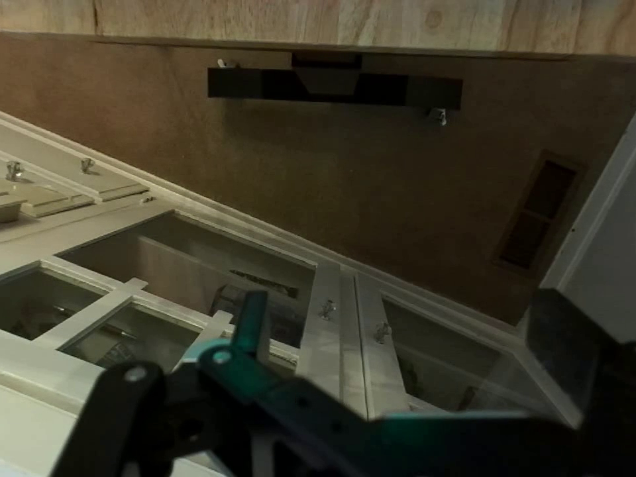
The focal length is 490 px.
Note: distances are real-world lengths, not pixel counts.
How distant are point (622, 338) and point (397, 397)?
69.3 cm

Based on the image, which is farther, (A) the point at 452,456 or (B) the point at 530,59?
(B) the point at 530,59

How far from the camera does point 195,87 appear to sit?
1.316 m

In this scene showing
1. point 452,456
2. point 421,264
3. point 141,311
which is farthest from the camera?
point 421,264

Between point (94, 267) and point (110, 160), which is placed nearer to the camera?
point (94, 267)

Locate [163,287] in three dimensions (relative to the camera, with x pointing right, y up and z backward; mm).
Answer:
(-309, -99, -965)

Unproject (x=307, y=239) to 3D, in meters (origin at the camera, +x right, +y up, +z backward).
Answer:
(-0.032, -0.003, -1.403)

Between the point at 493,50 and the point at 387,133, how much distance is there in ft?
2.929

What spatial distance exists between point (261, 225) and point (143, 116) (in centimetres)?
44.2

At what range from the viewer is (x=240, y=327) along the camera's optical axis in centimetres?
13.0

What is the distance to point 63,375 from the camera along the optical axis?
44.2cm

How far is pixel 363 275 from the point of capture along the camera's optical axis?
131.8 cm

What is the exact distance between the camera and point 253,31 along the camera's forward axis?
17.49 inches

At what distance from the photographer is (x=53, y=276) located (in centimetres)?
65.5

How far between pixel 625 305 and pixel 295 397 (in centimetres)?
125.1

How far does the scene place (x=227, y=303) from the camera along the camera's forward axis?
3.064 feet

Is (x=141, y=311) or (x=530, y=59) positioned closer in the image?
(x=530, y=59)

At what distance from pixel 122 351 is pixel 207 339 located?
126mm

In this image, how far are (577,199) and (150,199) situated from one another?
115.4 centimetres

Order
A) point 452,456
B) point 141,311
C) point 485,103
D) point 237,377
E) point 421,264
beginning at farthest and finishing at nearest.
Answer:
1. point 421,264
2. point 485,103
3. point 141,311
4. point 237,377
5. point 452,456

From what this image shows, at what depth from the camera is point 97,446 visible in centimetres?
8.6

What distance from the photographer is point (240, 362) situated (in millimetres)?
112

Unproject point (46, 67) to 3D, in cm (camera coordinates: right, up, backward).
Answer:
(-74.3, 46.8, -132.4)
